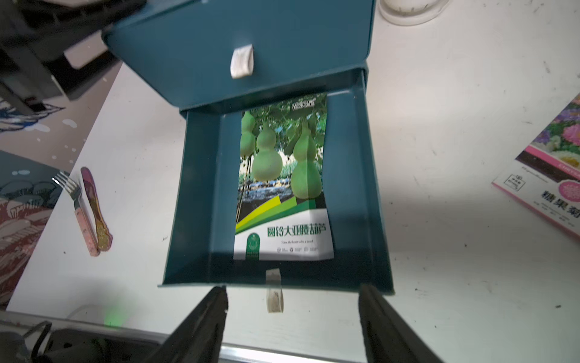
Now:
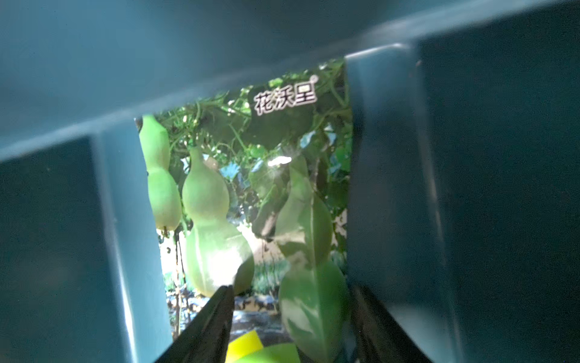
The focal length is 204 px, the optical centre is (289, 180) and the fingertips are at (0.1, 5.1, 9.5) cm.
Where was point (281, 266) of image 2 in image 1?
[293, 164]
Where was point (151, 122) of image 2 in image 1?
[247, 114]
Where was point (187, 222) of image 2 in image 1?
[256, 150]
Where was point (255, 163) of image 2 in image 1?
[289, 126]
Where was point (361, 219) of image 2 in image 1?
[329, 151]
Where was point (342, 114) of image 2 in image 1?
[323, 110]
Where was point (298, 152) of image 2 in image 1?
[305, 120]
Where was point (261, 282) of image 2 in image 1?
[284, 173]
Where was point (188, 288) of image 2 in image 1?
[250, 180]
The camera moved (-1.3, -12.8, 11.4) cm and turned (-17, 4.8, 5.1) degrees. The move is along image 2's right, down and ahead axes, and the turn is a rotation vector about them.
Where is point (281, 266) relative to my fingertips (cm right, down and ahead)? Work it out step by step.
In image 1: (293, 164)
Lens distortion: small
With the camera's turn undone = (293, 164) rotated by (17, -4.8, -5.1) degrees = (271, 100)
Shift in y = 100 - 266 = -166 px
Pixels from centre = 100 - 180 = -80 px
Depth = (focal length * move down - pixels from centre * move ahead) / shift = (204 * (-12.8) - (-80) * 11.4) / (-166) = (-2611.2 - (-912)) / (-166) = -1699.2 / (-166) = 10.2 cm
Right of the camera: about -0.4 cm
Down from the camera: about 4.0 cm
Offset = (right, down, depth) - fingertips = (-0.4, 4.0, 10.2) - (0.1, 5.1, 9.5) = (-0.5, -1.1, 0.7) cm
Would the fingertips close on that exact spot? maybe
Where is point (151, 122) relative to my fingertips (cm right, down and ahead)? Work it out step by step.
In image 1: (247, 114)
Lens distortion: small, but non-square pixels can throw off triangulation
Depth: about 11.1 cm
Right of the camera: about -7.5 cm
Down from the camera: about -2.9 cm
Offset = (right, down, depth) - fingertips = (-7.5, -2.9, 11.1) - (0.1, 5.1, 9.5) = (-7.6, -8.0, 1.6) cm
Would the fingertips close on that exact spot? no
